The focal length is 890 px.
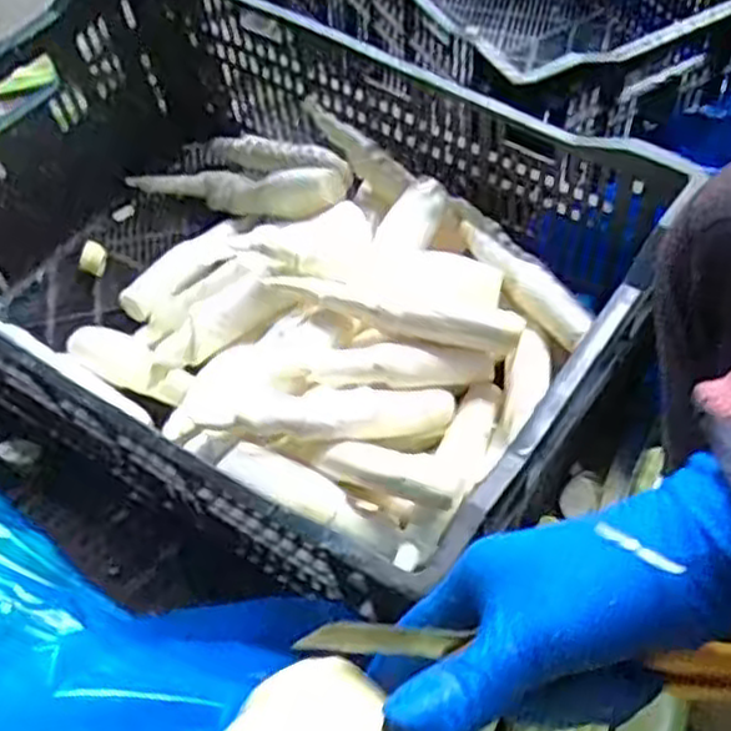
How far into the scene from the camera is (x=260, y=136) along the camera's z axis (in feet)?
3.106

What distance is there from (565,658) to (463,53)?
0.678 m

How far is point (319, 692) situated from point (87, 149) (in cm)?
73.7

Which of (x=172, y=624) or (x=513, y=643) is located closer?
(x=513, y=643)

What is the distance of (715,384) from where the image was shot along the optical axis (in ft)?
1.050

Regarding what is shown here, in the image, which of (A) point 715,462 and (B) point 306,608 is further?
(B) point 306,608

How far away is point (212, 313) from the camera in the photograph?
2.486 feet

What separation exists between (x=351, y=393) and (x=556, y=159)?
0.251m

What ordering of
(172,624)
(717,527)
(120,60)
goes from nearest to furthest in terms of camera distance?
(717,527) → (172,624) → (120,60)

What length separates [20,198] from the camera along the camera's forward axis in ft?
2.926

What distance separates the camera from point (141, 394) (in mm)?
814

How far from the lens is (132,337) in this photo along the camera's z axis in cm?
84.7

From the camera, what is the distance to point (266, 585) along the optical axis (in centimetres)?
68.9

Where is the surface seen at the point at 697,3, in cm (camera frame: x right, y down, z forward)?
(38.8, -42.0, 102.1)

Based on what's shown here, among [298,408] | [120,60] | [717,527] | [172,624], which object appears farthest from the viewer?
[120,60]

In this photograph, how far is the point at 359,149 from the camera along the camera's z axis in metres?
0.839

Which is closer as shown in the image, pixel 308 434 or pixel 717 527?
pixel 717 527

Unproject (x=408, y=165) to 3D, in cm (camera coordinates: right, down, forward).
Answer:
(4.3, -18.2, 83.5)

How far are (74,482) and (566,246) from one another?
47.6 centimetres

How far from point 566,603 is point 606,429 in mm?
523

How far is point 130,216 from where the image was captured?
0.960 m

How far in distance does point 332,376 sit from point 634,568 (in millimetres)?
441

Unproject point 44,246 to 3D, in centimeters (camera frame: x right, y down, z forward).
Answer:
(-30.4, -11.2, 92.8)
